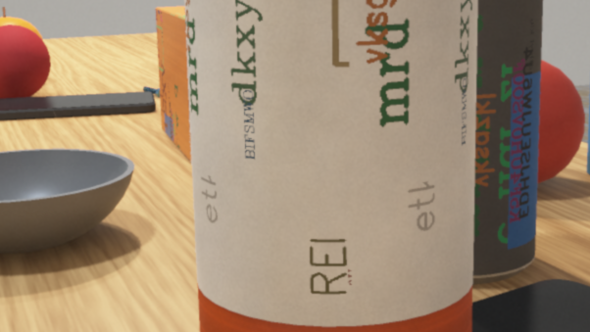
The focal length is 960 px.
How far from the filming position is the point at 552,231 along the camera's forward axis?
43.8 cm

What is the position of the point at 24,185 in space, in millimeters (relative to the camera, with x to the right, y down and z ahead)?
(-135, 10, 481)

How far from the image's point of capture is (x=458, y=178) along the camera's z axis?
24.0 cm

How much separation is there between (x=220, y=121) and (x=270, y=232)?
0.097 ft

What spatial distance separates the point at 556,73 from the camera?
1.621ft

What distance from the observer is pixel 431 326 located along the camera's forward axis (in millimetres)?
241

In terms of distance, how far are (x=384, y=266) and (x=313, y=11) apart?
63mm

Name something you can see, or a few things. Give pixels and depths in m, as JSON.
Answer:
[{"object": "phone", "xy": [65, 106], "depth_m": 0.760}, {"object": "ball", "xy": [11, 62], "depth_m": 0.810}, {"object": "bowl", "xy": [17, 182], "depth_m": 0.481}]

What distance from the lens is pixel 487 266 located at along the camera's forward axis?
369mm

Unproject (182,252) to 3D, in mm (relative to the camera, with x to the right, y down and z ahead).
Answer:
(-49, 38, 419)

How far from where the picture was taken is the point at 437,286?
0.240 m

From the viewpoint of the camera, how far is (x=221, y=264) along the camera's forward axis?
0.801 ft

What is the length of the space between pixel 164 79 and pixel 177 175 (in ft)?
0.427

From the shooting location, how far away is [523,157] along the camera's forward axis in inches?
14.45
